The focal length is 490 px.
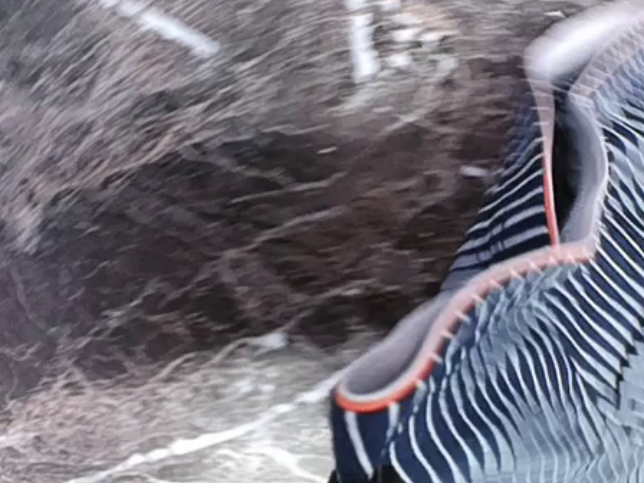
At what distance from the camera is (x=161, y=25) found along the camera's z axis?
15.7 centimetres

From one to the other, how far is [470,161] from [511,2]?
0.072 m

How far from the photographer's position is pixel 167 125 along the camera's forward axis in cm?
16.0

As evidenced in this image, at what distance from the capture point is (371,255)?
0.562ft

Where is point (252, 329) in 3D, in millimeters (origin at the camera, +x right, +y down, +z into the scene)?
(-24, 30, 167)

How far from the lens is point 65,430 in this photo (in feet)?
0.521

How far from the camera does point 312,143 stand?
167 millimetres

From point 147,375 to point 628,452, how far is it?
226 mm

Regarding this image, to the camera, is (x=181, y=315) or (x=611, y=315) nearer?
(x=181, y=315)

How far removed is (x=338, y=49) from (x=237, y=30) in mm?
36

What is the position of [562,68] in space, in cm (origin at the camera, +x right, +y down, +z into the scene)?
(9.8, -7.0, 17.6)

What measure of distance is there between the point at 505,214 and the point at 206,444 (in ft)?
0.454

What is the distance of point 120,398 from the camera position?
0.161 metres

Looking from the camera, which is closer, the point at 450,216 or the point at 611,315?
the point at 450,216

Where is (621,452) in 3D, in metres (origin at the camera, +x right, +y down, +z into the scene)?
(0.147, 0.107, 0.199)

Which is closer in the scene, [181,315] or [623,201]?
[181,315]

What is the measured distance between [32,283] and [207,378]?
7.2cm

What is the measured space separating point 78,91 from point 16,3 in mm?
49

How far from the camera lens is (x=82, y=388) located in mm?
159

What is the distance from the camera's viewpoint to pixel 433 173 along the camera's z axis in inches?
6.81

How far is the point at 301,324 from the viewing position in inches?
6.65
